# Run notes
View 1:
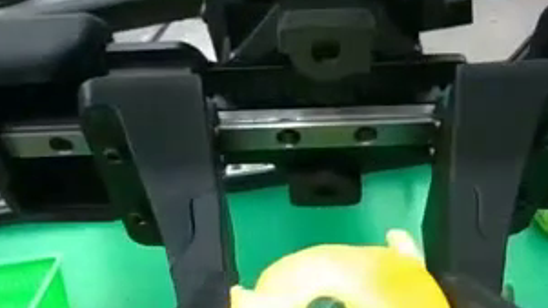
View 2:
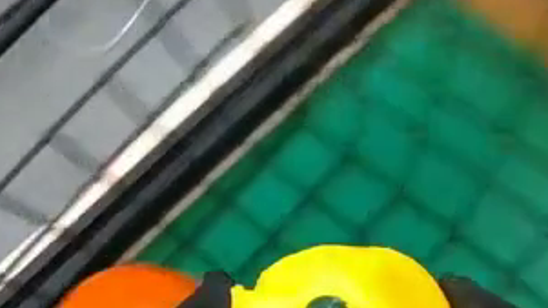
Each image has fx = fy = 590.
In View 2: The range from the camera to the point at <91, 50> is 1.404 m.
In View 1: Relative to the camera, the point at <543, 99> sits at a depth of 0.124 m.
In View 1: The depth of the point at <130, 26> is 0.925 m.
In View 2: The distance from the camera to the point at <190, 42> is 1.305 m.
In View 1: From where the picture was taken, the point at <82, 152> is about 0.150 m away.
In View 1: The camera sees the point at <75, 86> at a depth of 0.144 m.
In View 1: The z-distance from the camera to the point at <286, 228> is 0.513 m.
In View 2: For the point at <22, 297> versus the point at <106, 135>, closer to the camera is the point at <22, 297>.
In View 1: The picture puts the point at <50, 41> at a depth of 0.139 m.
